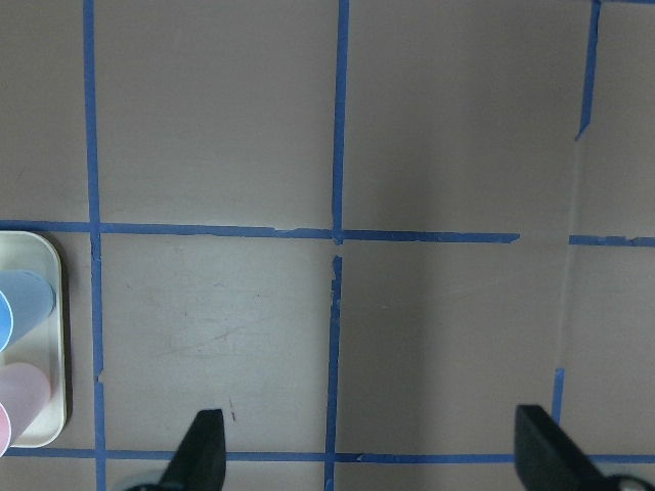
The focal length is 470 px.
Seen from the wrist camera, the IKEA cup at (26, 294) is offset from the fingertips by 28.1 cm to the left.
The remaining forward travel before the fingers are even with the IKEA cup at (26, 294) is 25.6 cm.
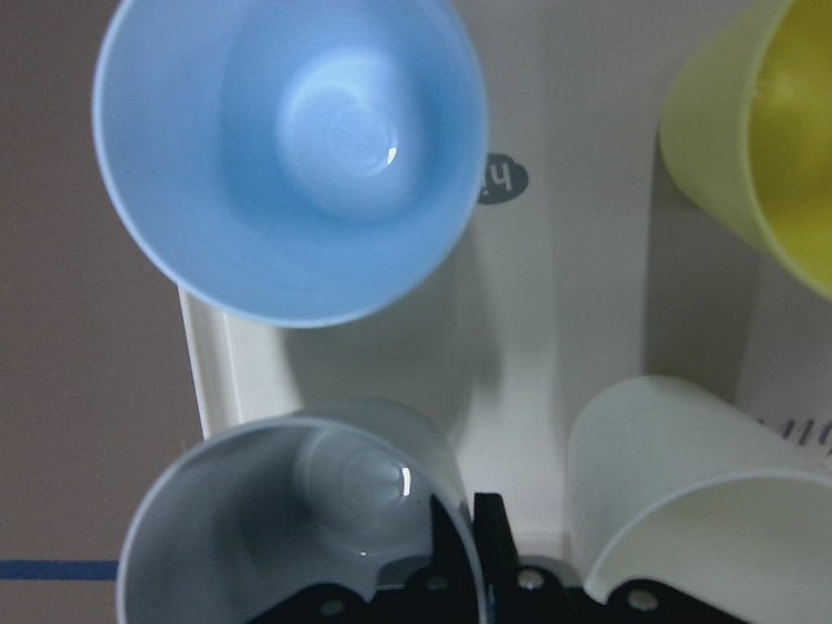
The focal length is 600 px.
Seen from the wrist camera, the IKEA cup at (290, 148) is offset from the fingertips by 5.5 cm to the left.
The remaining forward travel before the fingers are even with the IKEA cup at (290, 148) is 5.0 cm.
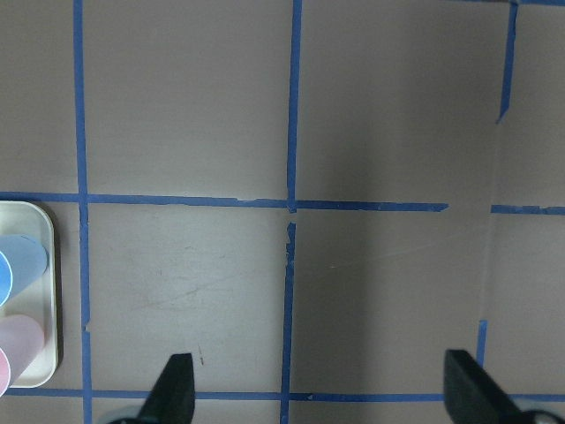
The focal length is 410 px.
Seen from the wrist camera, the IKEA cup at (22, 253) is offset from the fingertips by 28.1 cm to the left.
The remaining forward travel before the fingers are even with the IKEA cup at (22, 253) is 25.7 cm.
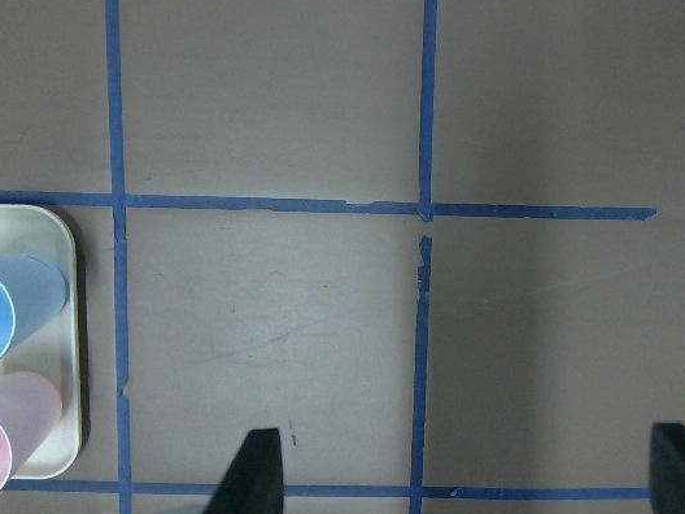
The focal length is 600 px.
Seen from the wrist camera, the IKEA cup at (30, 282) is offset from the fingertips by 28.1 cm to the left.
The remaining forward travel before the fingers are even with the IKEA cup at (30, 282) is 25.7 cm.
